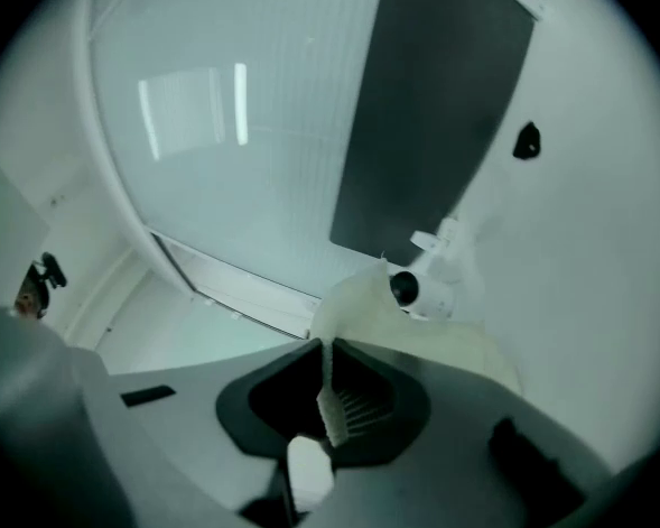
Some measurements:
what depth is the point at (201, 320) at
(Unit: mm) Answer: Approximately 1484 mm.
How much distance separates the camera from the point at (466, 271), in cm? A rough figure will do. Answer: I'd estimate 24 cm.
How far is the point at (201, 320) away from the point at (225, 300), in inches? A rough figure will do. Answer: About 14 in apart.
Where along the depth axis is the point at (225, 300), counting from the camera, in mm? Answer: Around 1745 mm.
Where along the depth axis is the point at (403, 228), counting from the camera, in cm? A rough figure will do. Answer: Looks like 37 cm.
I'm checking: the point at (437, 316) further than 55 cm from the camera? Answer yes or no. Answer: no
